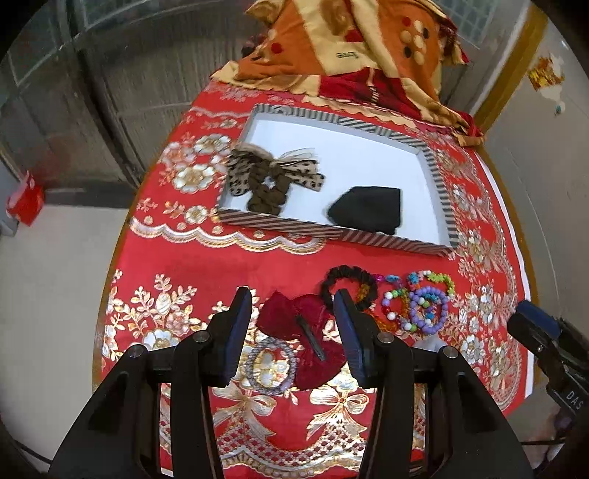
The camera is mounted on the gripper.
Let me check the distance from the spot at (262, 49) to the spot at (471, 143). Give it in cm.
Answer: Estimated: 62.2 centimetres.
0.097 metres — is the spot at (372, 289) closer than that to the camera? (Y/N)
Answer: N
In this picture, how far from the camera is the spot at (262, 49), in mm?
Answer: 431 millimetres from the camera.
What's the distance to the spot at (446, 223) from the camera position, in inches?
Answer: It's about 11.6 inches away.
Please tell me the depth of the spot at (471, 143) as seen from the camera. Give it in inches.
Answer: It's about 17.4 inches away.
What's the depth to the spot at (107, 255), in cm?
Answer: 103.3 centimetres, roughly.
